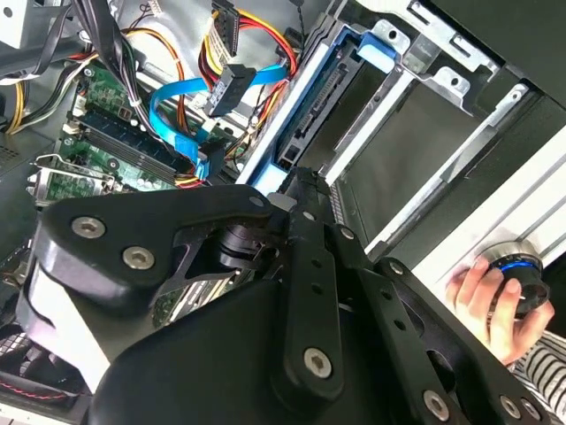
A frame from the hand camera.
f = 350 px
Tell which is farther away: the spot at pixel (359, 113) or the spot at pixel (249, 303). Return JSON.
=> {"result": "spot at pixel (359, 113)"}
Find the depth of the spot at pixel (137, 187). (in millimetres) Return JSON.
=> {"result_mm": 351}
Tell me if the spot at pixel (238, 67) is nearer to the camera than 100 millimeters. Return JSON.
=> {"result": false}
